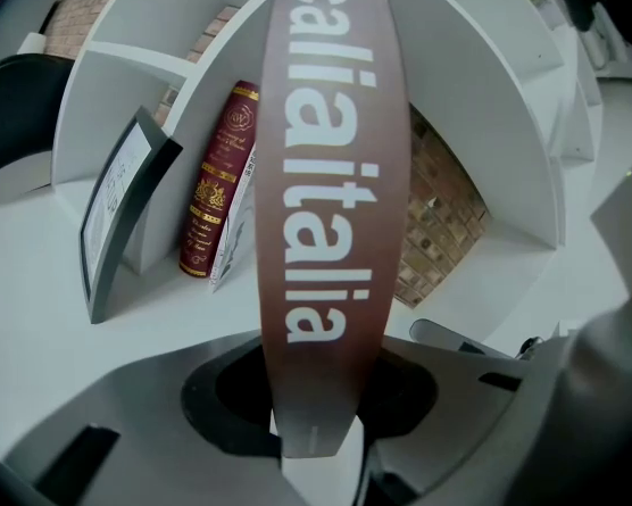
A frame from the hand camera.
Q1. What depth does the camera see the red book @ (x=219, y=176) at, in cm? A rough figure will do.
A1. Around 17 cm.

Q2. Camera-to-spot at (x=401, y=282) range, in cm? A rough figure will do.
A2. That's 60 cm.

Q3. Nearer to camera: the spot at (x=238, y=292), or the spot at (x=313, y=354)?
A3. The spot at (x=313, y=354) is nearer the lens.

